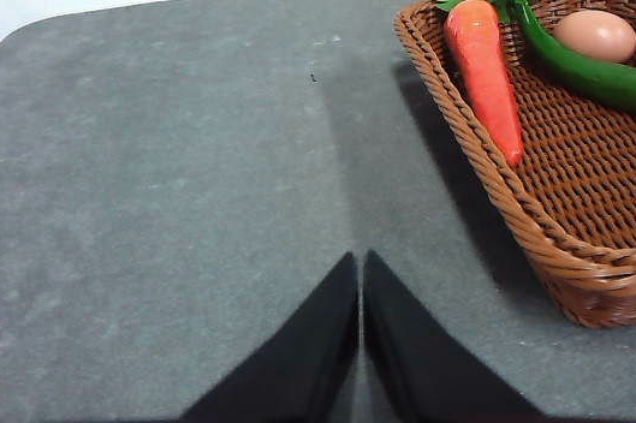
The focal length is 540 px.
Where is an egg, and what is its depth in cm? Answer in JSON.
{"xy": [601, 35], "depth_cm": 39.3}
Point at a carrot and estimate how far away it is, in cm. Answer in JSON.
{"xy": [470, 27], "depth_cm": 37.9}
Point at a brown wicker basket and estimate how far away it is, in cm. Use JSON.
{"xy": [618, 203], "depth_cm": 29.3}
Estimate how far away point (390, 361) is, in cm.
8.2
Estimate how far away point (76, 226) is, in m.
0.342
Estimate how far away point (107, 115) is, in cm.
46.1
